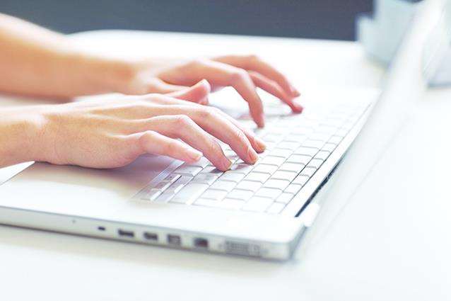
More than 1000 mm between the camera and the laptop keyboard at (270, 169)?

Nope

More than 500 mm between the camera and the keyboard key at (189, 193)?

Yep

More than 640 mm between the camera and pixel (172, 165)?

Yep

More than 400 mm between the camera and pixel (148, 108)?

Yep

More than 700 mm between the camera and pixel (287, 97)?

Yep

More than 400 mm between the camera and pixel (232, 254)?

Yep

